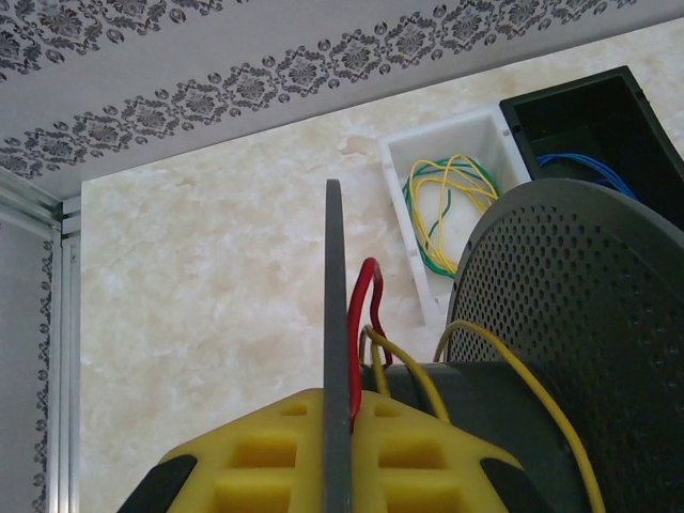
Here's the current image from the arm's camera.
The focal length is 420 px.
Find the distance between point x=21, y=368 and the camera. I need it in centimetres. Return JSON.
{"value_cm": 49.6}
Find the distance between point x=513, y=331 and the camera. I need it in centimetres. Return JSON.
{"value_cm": 14.2}
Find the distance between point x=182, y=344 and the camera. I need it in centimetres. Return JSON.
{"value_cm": 46.1}
